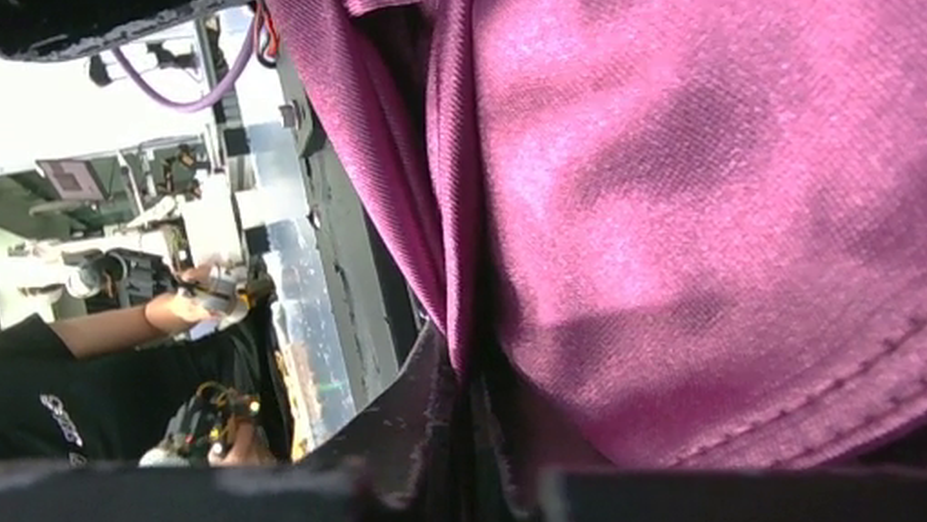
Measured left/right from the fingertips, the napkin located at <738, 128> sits 1.2 in right.
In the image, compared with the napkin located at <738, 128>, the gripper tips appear lower.
